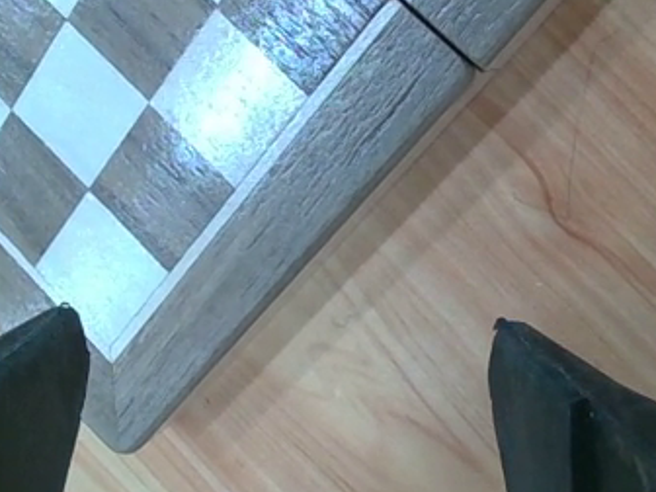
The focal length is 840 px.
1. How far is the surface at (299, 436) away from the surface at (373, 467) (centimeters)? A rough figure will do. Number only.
2
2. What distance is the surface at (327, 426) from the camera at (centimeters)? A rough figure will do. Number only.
24
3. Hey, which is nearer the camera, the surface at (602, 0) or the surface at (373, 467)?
surface at (602, 0)
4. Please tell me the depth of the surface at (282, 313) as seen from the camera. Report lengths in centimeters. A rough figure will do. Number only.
23
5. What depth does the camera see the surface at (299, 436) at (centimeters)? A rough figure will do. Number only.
24
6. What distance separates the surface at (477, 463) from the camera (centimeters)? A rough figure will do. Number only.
22
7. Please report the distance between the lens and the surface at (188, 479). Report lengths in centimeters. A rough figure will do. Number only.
26
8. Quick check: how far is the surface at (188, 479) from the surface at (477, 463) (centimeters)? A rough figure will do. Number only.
9
